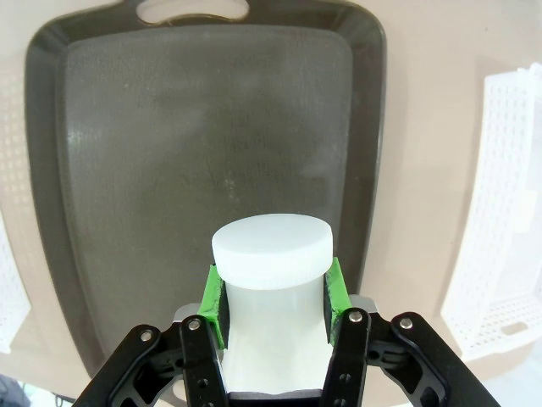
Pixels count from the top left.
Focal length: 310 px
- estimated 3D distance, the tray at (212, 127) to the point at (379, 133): 126 millimetres
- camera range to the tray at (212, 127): 225 millimetres
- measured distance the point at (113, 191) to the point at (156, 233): 52 millimetres
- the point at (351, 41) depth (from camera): 208 millimetres
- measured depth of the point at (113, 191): 235 millimetres
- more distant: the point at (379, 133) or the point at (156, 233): the point at (156, 233)
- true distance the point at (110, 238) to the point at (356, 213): 216 millimetres
